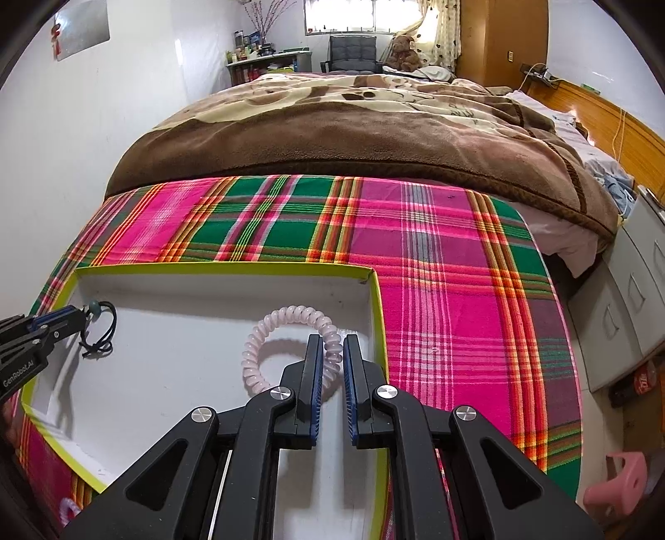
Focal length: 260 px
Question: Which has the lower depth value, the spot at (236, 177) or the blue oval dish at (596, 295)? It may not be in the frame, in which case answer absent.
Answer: absent

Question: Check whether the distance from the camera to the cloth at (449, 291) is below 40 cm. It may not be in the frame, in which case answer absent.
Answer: Yes

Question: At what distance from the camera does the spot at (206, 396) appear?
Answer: Approximately 12.1 cm

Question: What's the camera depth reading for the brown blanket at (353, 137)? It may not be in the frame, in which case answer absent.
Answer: Approximately 50.3 cm

